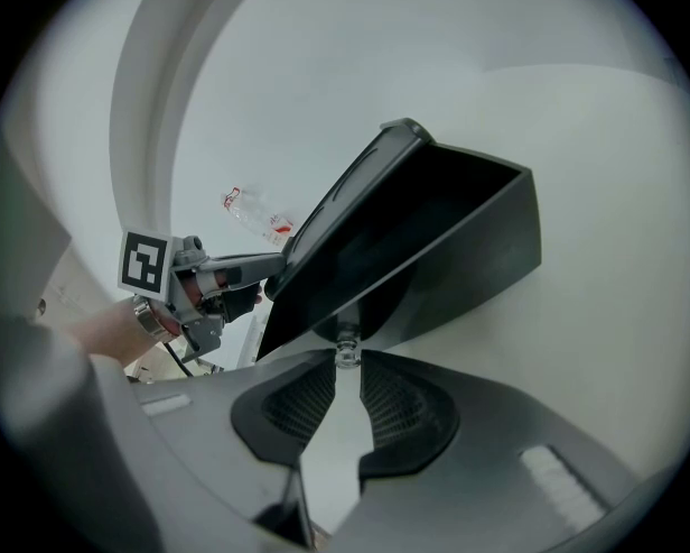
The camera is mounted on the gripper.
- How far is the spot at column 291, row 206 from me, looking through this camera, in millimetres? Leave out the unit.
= 490
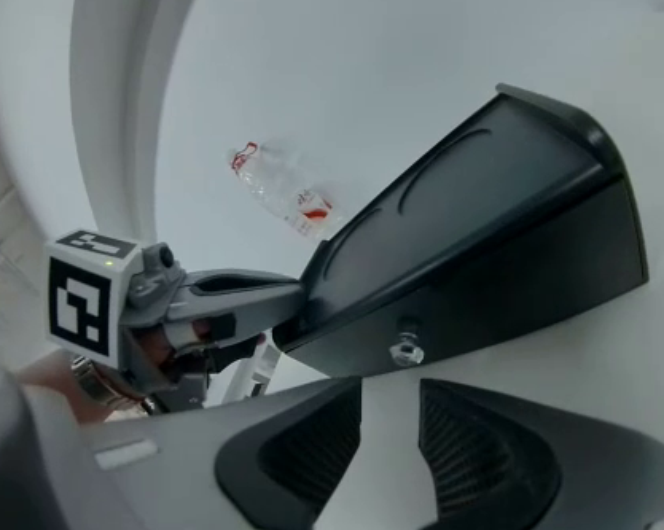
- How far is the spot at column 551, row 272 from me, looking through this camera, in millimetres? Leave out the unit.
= 69
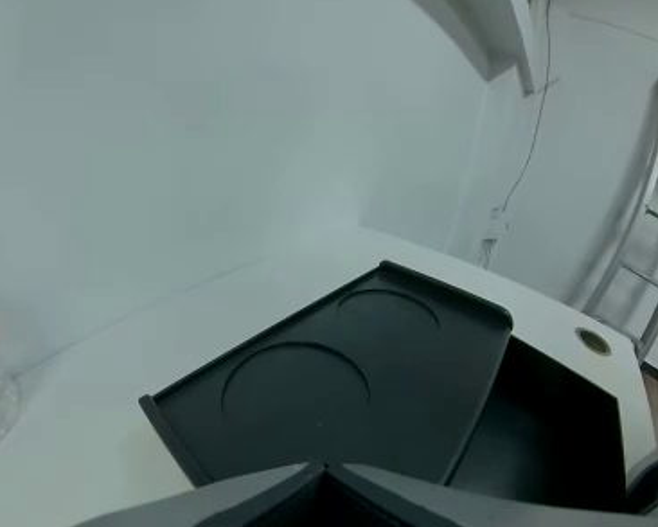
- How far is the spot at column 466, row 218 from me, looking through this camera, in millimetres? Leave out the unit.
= 1504
